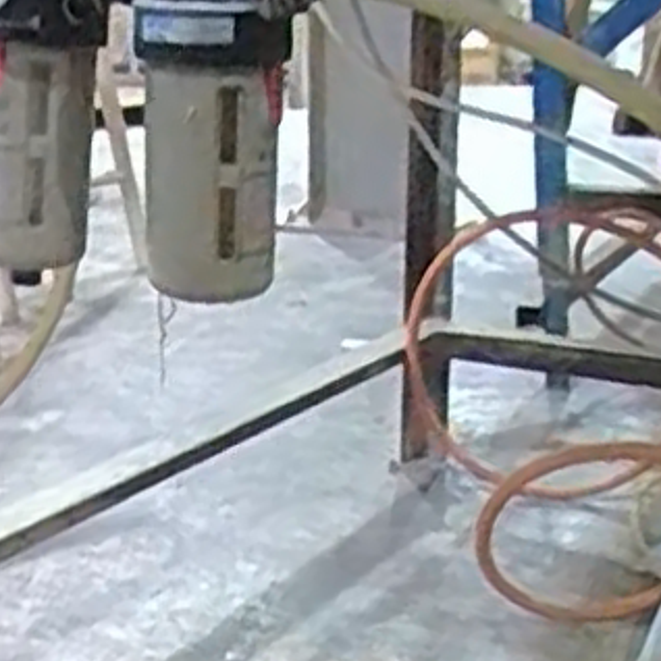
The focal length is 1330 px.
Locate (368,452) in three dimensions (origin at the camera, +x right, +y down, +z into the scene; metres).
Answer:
(0.052, 0.170, 1.859)

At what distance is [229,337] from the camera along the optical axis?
7.653 feet

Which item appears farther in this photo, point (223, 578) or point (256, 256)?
point (223, 578)

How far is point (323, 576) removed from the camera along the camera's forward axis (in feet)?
4.875

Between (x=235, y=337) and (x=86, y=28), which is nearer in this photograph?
(x=86, y=28)

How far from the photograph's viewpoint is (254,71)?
1.646 feet

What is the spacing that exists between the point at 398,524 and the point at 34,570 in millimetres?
446

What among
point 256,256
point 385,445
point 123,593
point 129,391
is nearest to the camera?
point 256,256

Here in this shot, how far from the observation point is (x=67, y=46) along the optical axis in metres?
0.537

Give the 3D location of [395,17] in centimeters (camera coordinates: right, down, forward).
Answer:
(6.5, -31.4, 135.6)

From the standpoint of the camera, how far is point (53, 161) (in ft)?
1.805

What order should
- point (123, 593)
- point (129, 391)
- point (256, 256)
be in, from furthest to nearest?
point (129, 391) > point (123, 593) > point (256, 256)

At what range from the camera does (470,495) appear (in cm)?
175.0

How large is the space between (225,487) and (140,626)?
39.2cm

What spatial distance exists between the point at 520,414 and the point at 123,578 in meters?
0.783

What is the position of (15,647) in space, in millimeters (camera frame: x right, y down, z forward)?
(-314, 316, 1298)

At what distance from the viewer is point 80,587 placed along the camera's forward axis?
143.4 centimetres

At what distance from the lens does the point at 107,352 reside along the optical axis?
243.8 cm

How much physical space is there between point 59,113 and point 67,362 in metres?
1.970

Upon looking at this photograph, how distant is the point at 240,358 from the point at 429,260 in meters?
0.674

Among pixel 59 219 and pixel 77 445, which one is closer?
pixel 59 219

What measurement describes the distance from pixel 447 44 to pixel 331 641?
666 millimetres

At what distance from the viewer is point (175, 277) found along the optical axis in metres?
0.533
